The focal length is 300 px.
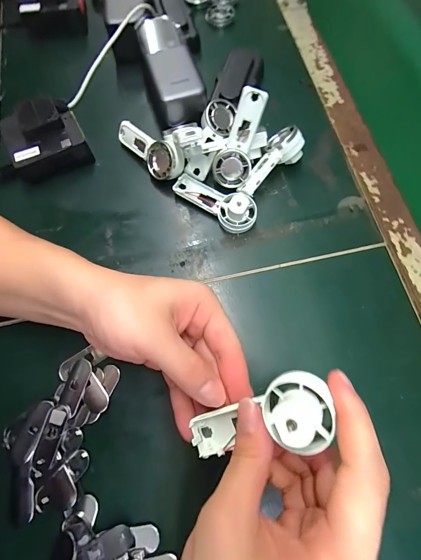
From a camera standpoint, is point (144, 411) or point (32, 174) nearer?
point (144, 411)

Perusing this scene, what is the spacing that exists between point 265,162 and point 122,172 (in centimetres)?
16.4

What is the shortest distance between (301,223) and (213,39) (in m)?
0.315

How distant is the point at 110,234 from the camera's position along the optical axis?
0.320m

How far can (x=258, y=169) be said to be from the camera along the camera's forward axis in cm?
31.9

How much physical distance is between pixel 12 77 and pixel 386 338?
604mm

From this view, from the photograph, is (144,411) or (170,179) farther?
(170,179)

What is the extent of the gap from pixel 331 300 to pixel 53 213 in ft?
1.024

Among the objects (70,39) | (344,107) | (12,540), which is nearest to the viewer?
(12,540)

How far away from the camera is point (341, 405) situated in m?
0.155

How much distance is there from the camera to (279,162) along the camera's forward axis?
0.321 m

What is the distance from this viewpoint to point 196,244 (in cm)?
31.5

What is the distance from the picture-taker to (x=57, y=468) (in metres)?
0.252

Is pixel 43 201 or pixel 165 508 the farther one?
pixel 43 201

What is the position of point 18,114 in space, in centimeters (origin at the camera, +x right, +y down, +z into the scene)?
(-20.3, -17.6, 31.1)

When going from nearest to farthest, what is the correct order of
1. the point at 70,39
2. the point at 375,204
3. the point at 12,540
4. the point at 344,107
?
the point at 12,540, the point at 375,204, the point at 344,107, the point at 70,39

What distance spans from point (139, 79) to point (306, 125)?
0.708 ft

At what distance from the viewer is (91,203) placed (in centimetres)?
33.3

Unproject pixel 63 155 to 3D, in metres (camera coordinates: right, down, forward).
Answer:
(-0.160, -0.137, 0.321)

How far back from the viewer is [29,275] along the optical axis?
0.222m

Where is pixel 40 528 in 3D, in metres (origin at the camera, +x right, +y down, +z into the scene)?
(-0.133, 0.195, 0.245)

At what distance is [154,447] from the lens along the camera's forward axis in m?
0.261

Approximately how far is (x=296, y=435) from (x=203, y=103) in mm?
330
